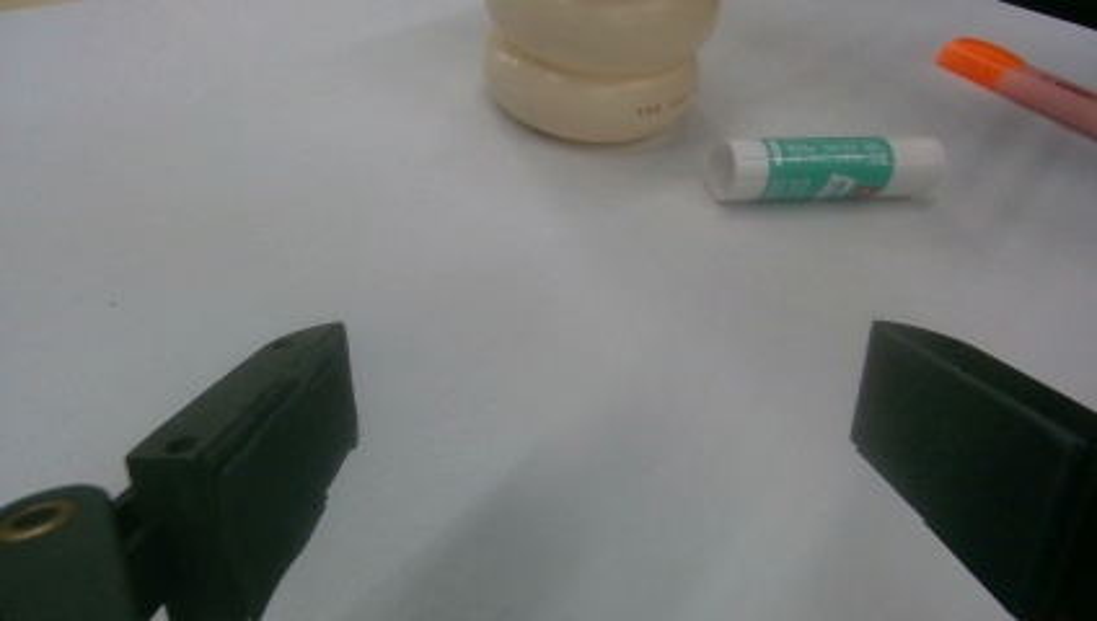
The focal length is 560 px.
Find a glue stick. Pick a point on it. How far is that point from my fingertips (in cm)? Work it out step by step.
Where the fingertips would meet: pixel (596, 348), depth ≈ 11.4 cm
Glue stick: pixel (829, 166), depth ≈ 22.5 cm
Forward = object depth - fingertip depth = 22.5 - 11.4 = 11.1 cm
Right of the fingertips ≈ 10.3 cm
Down from the fingertips ≈ -6.5 cm
Distance = sqrt(forward^2 + right^2 + down^2) = sqrt(11.1^2 + 10.3^2 + (-6.5)^2) = 16.5 cm
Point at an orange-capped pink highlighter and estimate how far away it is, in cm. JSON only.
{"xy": [1023, 81], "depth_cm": 32.3}
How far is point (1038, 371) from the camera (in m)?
0.190
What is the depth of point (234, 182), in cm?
21.5
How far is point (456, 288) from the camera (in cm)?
19.0
